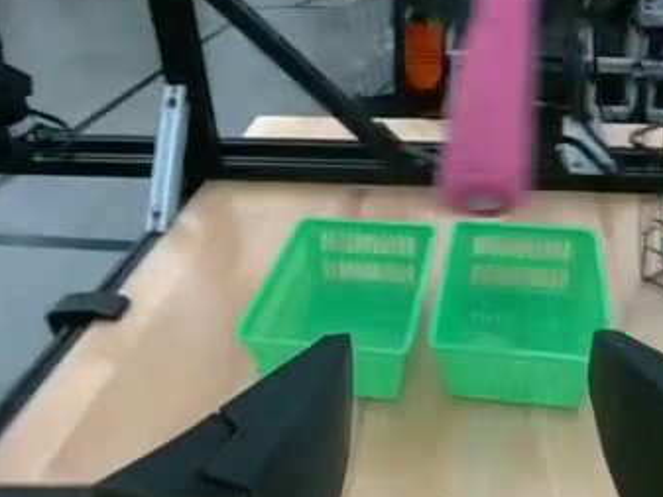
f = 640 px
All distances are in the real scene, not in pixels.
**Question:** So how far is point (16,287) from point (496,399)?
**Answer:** 1980 millimetres

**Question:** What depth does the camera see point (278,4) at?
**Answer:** 4020 millimetres

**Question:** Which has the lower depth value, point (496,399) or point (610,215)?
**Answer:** Point (496,399)

